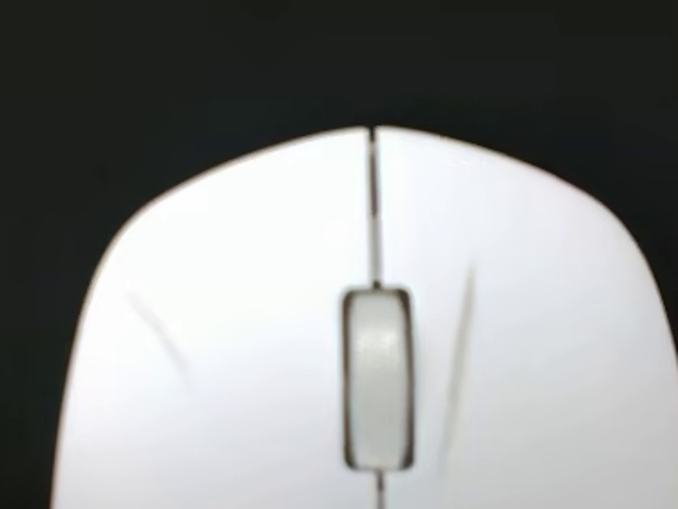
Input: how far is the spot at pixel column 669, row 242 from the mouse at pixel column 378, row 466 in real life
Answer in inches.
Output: 1.8
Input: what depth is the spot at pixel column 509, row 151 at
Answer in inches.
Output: 4.8
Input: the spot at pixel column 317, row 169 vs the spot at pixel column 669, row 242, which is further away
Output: spot at pixel column 669, row 242
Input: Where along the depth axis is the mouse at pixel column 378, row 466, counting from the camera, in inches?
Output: 3.9
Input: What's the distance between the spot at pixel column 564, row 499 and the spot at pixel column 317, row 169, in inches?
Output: 1.5
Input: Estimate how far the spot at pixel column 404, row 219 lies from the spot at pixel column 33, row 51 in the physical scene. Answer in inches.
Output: 1.8
